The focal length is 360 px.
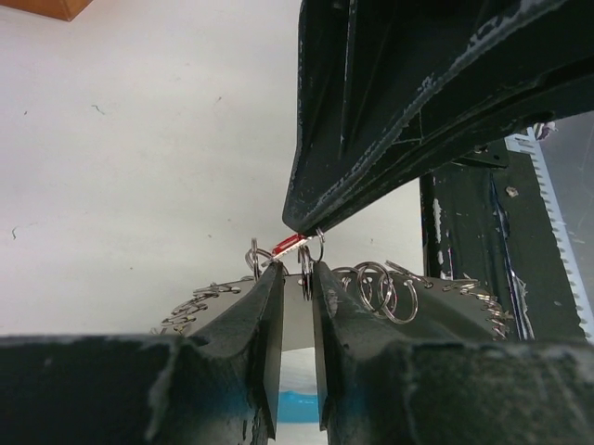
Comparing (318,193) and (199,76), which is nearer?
(318,193)

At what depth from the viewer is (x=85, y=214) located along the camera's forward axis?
27.1cm

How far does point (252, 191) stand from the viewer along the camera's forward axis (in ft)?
1.005

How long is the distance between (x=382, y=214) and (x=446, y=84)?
0.806 feet

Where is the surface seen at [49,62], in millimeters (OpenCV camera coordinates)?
(-248, -157, 352)

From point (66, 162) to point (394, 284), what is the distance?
0.280 meters

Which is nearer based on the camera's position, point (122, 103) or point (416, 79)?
point (416, 79)

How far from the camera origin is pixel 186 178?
30.3cm

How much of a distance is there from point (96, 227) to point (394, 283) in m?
0.222

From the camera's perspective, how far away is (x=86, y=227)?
0.871ft

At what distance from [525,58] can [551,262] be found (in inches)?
12.07

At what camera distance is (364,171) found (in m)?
0.100

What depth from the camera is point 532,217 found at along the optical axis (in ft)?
1.099

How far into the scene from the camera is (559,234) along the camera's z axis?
33.1cm

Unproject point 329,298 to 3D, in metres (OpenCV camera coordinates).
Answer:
(0.008, 0.021, 0.100)

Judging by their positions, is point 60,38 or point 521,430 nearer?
point 521,430

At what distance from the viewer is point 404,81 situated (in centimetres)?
8.9
